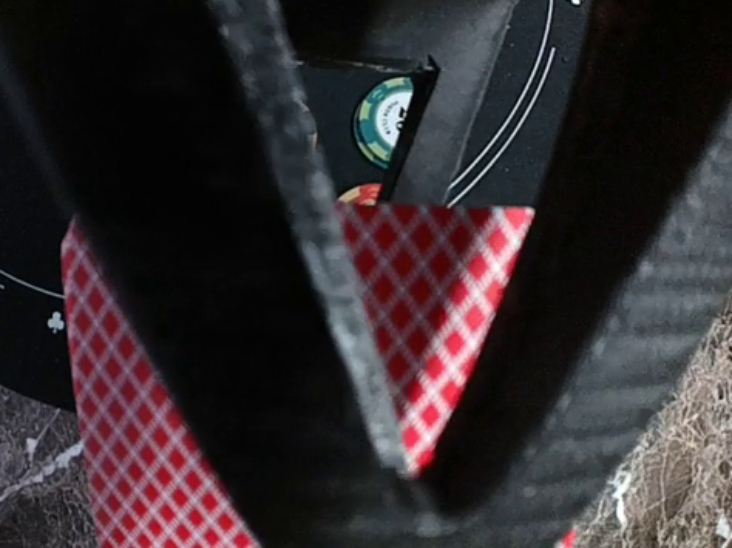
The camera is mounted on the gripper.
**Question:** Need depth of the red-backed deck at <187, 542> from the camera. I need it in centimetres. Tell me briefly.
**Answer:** It's roughly 5.8 centimetres from the lens.

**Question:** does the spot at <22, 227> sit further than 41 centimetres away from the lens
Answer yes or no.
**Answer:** No

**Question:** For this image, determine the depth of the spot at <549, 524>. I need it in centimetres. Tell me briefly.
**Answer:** I'd say 4.0 centimetres.

